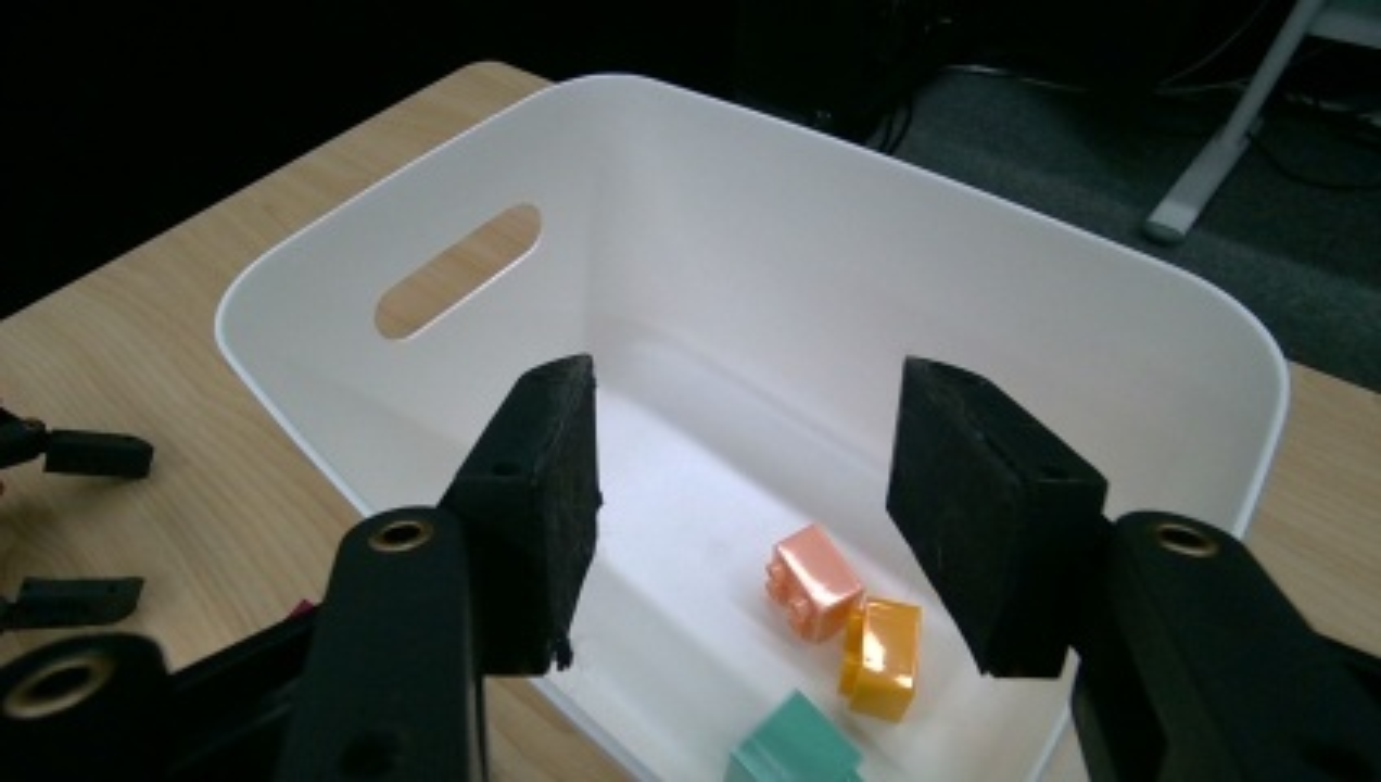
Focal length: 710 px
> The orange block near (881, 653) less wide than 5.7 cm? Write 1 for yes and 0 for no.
1
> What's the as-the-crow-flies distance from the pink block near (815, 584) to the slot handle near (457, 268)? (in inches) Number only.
12.1
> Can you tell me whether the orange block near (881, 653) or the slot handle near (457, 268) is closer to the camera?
orange block
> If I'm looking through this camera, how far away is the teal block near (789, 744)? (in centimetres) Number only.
22.4
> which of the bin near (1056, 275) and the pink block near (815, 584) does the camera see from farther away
pink block
